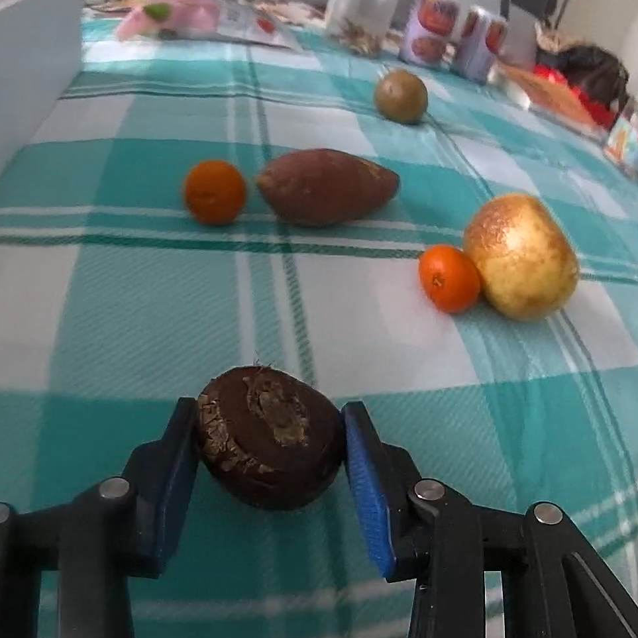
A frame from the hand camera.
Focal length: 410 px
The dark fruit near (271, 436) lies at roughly 9.8 centimeters from the camera.
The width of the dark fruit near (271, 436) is 4.1 centimeters.
